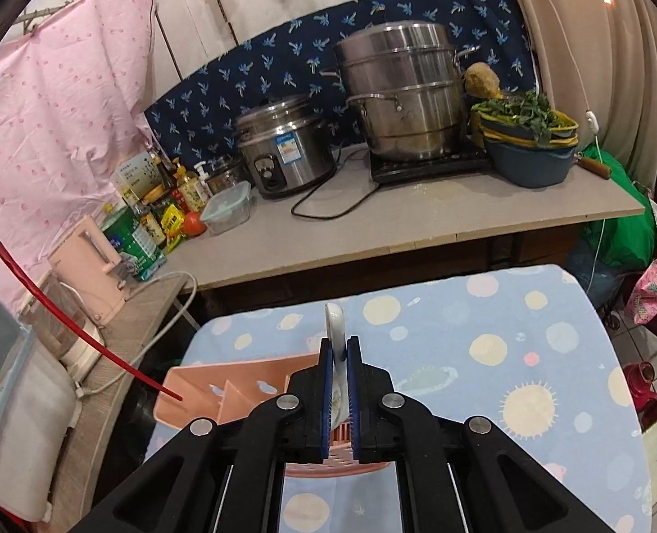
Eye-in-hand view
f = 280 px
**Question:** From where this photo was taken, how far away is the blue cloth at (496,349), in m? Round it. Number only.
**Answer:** 0.28

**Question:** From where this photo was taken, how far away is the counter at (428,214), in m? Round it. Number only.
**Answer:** 0.48

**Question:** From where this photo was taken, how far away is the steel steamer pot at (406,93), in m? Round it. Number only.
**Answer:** 0.46

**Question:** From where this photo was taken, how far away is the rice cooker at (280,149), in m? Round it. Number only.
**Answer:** 0.66

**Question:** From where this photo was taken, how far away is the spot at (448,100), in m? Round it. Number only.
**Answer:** 0.47

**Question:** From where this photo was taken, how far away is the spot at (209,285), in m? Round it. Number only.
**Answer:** 0.55

